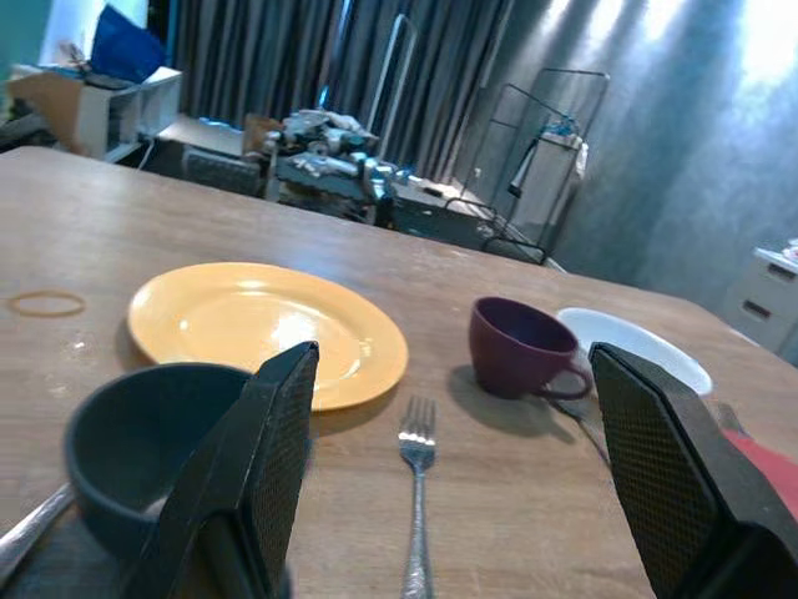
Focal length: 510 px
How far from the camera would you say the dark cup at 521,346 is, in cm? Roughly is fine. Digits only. 38
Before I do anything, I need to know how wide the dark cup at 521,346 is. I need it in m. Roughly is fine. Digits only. 0.09
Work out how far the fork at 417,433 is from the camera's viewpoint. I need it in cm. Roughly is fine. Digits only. 34
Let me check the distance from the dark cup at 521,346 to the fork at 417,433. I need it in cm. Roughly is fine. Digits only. 10
